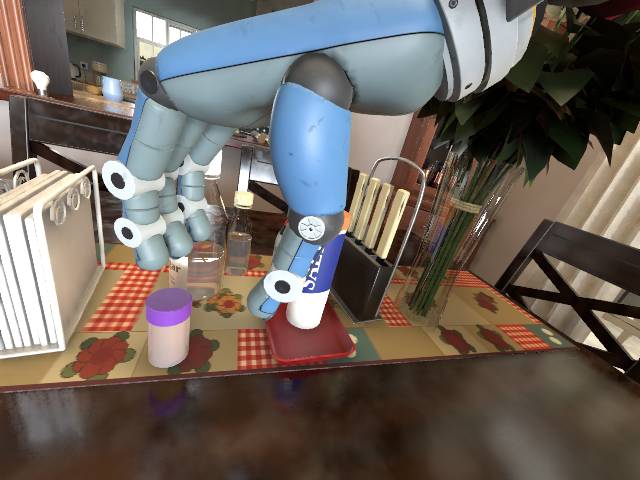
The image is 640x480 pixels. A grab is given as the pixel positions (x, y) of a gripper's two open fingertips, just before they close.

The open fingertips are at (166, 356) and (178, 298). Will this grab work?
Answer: Yes

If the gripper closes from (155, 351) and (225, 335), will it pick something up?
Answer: No

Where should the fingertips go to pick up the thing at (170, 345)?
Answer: [[132, 328], [201, 319]]

